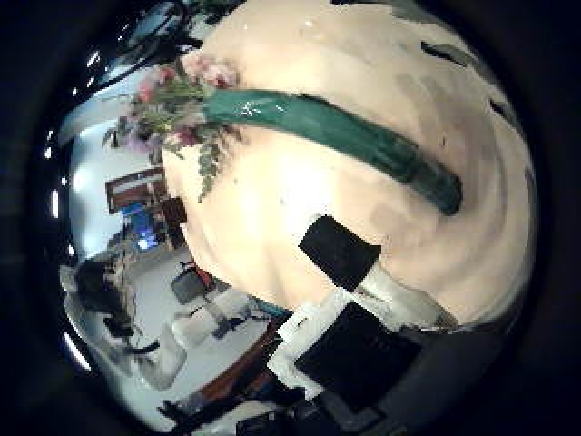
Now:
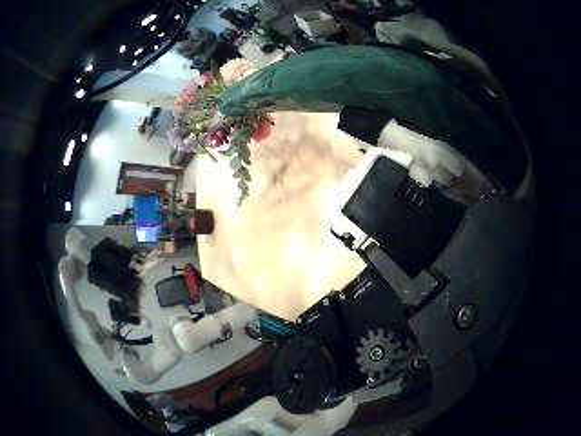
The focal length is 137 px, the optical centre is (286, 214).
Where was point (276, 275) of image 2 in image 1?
[245, 254]
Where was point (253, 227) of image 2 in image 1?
[210, 203]
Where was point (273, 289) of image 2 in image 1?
[248, 271]
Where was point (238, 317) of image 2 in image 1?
[231, 303]
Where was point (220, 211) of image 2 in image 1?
[185, 195]
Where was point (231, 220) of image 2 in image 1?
[194, 201]
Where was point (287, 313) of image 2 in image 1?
[270, 297]
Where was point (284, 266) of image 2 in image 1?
[248, 242]
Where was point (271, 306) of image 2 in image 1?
[254, 289]
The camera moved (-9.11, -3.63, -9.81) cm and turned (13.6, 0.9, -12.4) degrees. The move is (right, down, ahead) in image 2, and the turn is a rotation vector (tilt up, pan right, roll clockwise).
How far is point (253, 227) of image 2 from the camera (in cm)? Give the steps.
In image 1: (210, 203)
Lens distortion: too large to triangulate
Estimated depth ≈ 41.5 cm
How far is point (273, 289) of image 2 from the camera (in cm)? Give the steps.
In image 1: (248, 271)
Lens distortion: too large to triangulate
Estimated depth ≈ 36.5 cm
